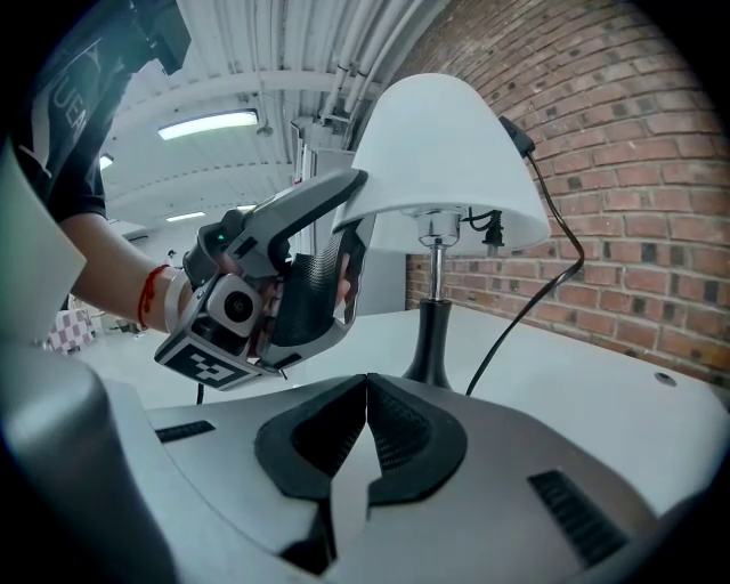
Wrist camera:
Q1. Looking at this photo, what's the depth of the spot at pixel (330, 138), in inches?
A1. Looks like 68.6 in.

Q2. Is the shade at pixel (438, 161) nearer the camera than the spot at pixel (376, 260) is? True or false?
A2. true

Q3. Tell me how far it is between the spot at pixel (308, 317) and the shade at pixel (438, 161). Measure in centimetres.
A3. Roughly 13.9 cm in a straight line.

